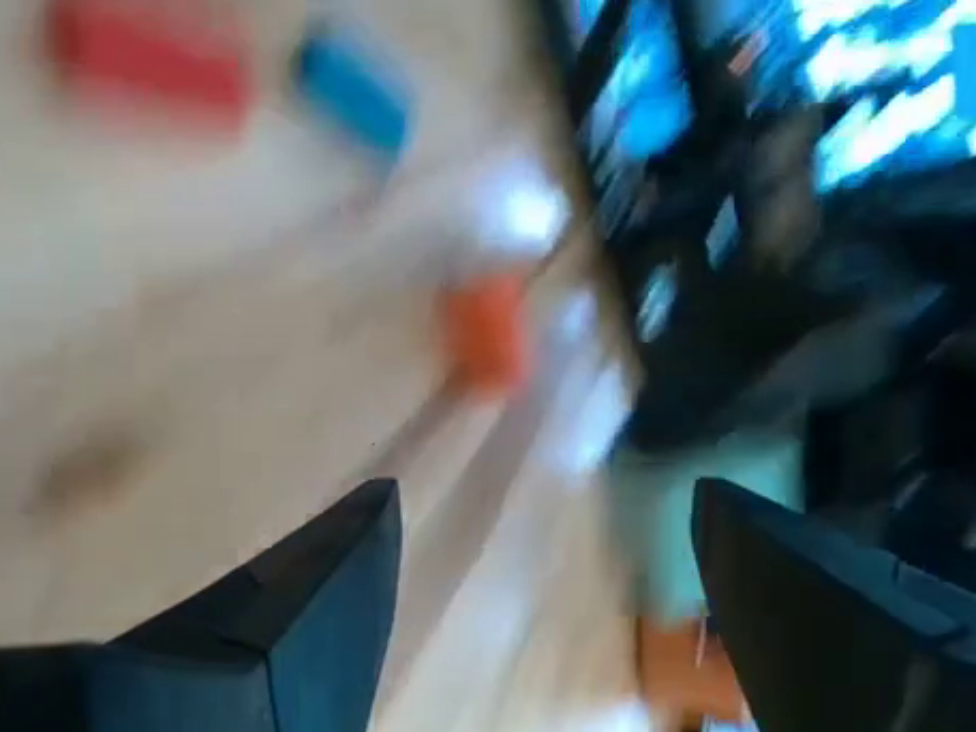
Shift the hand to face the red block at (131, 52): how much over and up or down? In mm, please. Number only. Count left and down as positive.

(+122, -78)

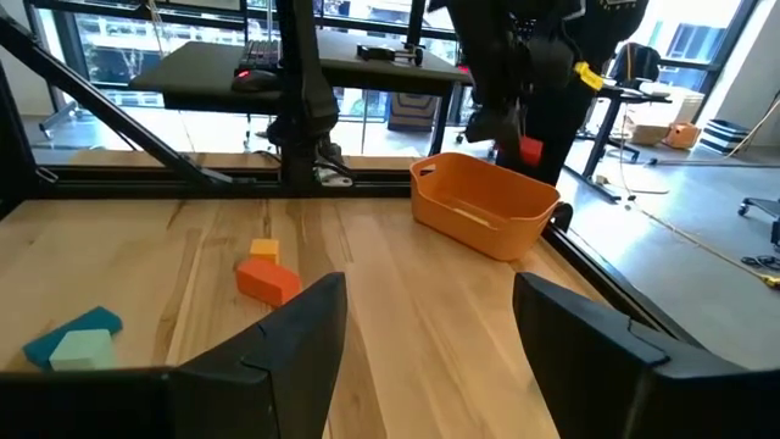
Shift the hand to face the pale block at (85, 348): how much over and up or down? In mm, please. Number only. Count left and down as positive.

(+254, +145)

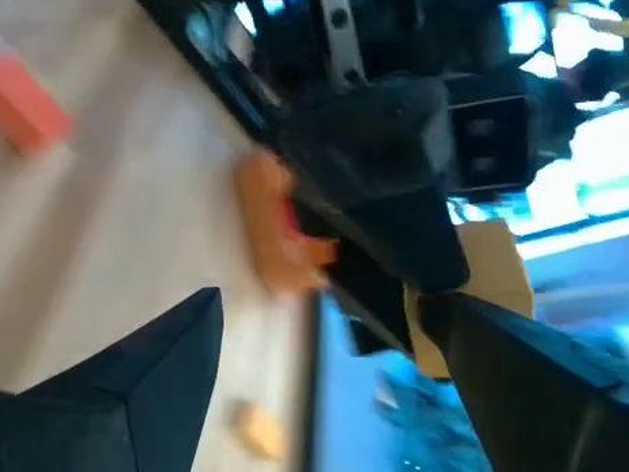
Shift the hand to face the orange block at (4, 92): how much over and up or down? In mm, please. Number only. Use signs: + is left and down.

(+195, -40)

